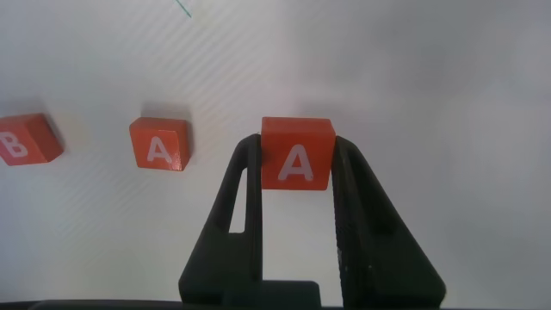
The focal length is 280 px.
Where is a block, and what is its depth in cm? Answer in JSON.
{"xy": [297, 139], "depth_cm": 11.4}
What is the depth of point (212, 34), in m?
0.15
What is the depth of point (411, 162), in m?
0.18
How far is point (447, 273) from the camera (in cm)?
23.2
